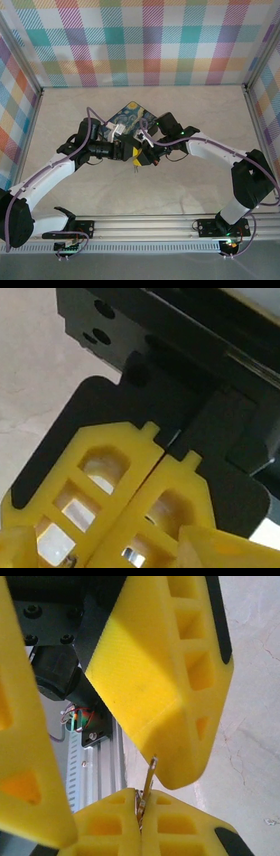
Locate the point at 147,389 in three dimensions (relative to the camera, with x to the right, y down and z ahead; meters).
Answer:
(0.002, -0.010, 0.109)

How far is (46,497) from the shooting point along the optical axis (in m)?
0.11

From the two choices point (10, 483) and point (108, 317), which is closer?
point (108, 317)

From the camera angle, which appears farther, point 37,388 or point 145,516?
point 37,388

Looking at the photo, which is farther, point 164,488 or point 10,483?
point 10,483

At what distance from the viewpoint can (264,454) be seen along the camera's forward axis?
0.10 meters

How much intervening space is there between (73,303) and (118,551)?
0.07 metres

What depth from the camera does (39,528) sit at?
0.11 metres

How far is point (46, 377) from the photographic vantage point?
0.39 meters

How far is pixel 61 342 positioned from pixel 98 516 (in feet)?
1.10

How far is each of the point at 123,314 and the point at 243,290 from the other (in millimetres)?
61

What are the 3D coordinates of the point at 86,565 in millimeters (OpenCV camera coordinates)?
(-13, 32, 105)

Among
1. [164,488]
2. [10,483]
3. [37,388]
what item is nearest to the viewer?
[164,488]

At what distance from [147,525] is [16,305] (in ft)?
1.03

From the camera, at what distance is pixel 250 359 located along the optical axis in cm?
10.7

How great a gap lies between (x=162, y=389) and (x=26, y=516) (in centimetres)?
4.5

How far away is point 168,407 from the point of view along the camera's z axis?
110mm

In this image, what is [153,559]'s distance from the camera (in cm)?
10.8

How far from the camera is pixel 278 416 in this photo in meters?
0.11

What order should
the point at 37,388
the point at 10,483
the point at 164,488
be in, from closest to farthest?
1. the point at 164,488
2. the point at 10,483
3. the point at 37,388

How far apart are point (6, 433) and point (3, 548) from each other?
274 millimetres

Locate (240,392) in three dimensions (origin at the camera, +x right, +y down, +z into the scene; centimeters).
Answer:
(2.4, -0.9, 10.6)

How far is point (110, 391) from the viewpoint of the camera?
108 mm
